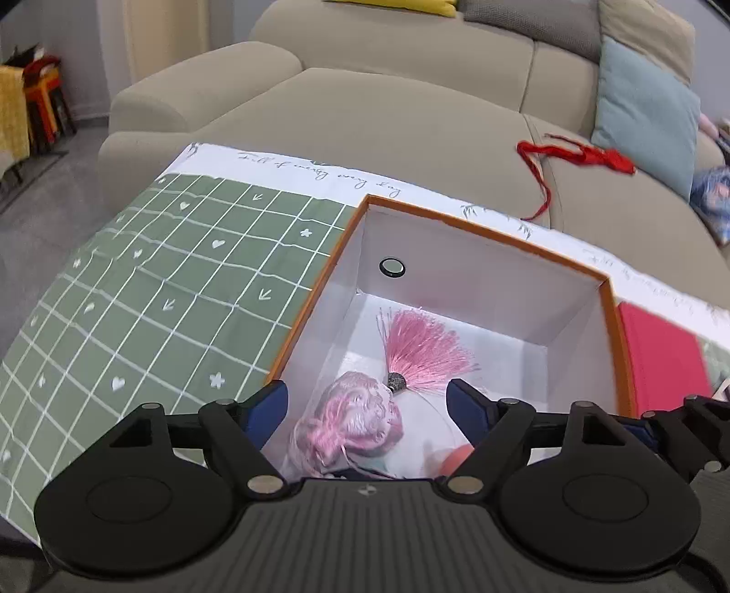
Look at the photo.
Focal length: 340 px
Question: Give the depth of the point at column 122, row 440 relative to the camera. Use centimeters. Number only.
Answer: 6.8

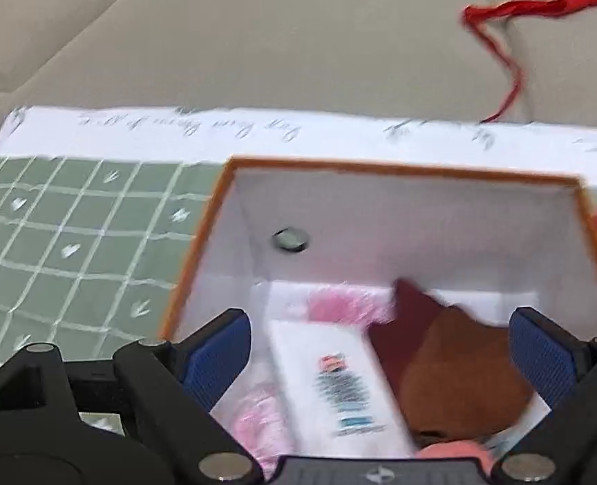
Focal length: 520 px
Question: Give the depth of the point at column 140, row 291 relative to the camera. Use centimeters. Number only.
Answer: 38.6

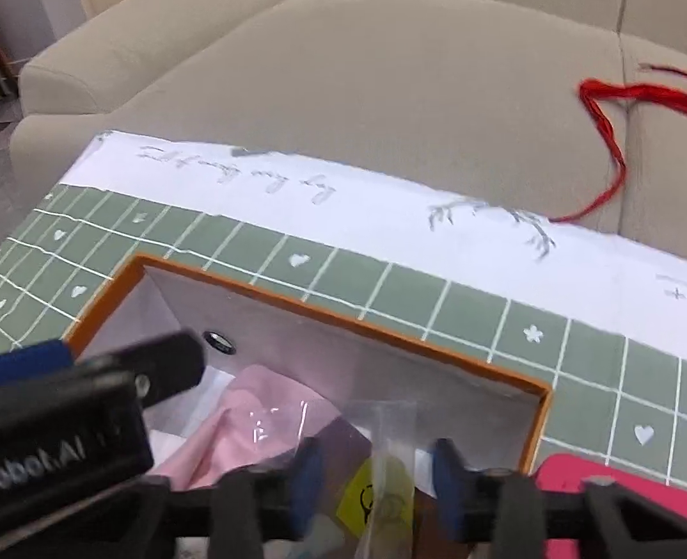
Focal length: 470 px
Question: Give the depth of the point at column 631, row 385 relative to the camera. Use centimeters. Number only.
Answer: 28.3

